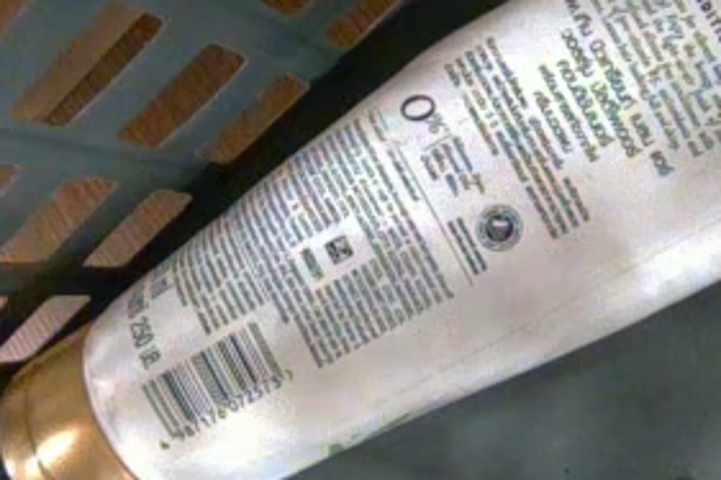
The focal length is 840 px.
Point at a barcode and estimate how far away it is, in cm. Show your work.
Position in the image: (232, 373)
Edge pixels: (197, 352), (230, 411)
Span in the image = √((230 − 197)² + (411 − 352)²) = 68 px
Real span ≈ 1.2 cm
Depth = focal length × real span ÷ span in the image = 840 × 1.2 ÷ 68 = 14.8 cm
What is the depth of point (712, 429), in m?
0.18
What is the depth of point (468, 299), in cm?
14.2
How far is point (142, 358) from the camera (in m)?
0.16
